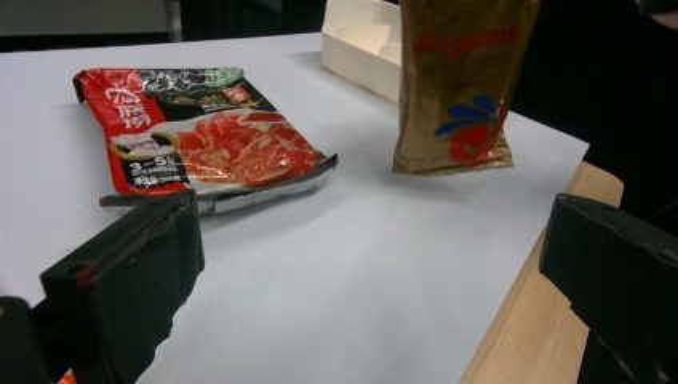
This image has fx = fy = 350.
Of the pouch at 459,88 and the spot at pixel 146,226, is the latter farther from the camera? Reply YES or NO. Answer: NO
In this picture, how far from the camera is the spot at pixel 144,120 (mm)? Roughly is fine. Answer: 254 millimetres
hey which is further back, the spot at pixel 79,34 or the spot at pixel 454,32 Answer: The spot at pixel 79,34
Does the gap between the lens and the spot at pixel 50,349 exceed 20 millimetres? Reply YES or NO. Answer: YES
